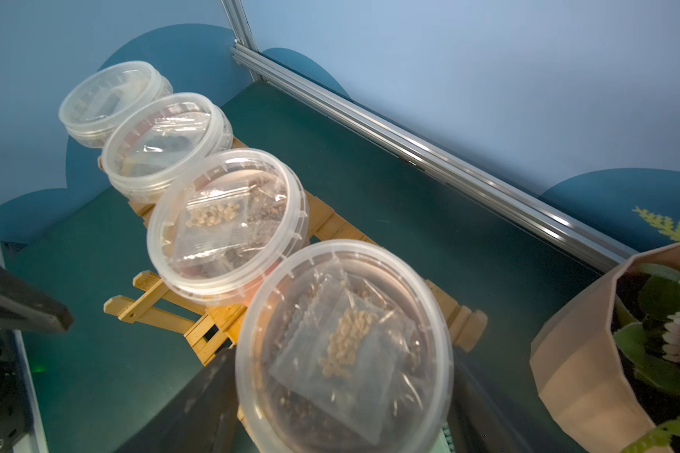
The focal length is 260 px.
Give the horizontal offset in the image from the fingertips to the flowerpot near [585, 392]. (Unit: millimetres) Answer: 232 to the right
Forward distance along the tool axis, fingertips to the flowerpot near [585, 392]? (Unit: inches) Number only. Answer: 3.4
